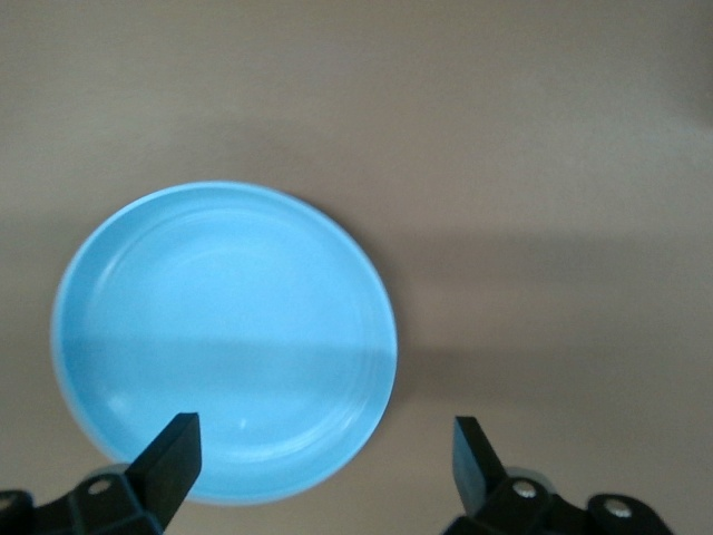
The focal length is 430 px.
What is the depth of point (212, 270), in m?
0.260
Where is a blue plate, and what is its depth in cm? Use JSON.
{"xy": [218, 300], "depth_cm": 26.4}
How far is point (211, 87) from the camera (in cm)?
24.4
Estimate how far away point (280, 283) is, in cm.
26.2
